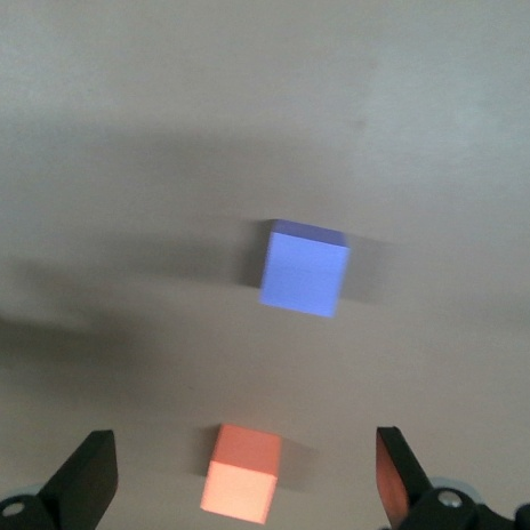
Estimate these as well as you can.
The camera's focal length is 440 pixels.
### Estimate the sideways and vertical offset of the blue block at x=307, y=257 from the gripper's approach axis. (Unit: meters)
Right: 0.037 m, up: 0.053 m

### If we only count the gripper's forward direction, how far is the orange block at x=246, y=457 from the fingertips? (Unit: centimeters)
25.6 cm

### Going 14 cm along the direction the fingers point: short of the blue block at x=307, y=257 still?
Yep

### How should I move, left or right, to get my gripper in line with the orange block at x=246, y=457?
Left

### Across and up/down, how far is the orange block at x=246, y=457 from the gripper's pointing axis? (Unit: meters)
Left: 0.016 m, down: 0.150 m

